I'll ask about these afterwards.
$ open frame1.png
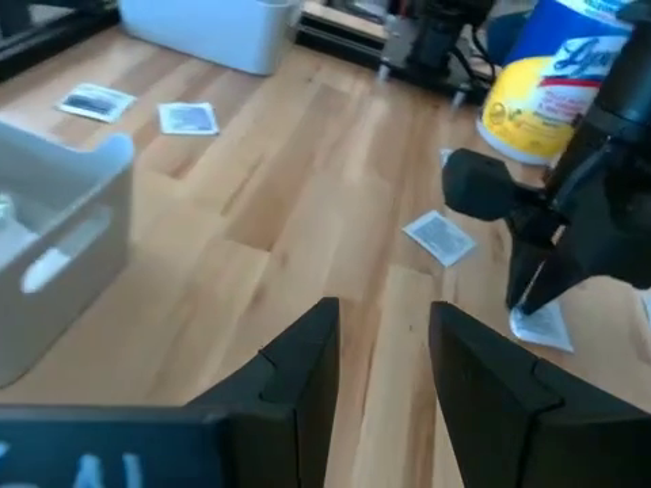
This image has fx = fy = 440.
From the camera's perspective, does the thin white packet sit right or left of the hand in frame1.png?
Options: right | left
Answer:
right
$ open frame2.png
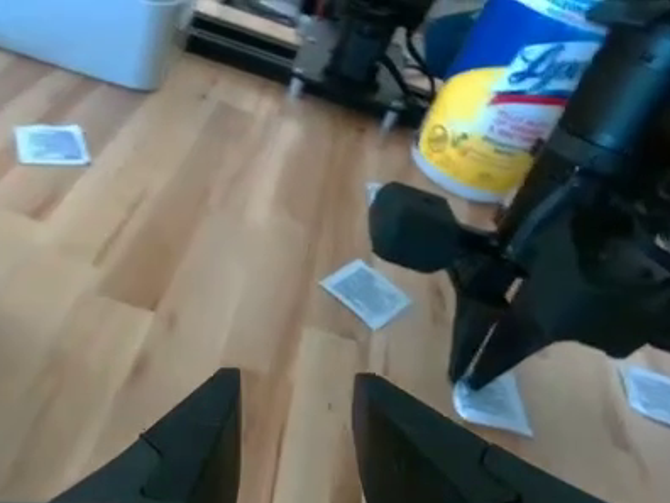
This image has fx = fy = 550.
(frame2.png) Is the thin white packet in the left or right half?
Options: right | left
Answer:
right
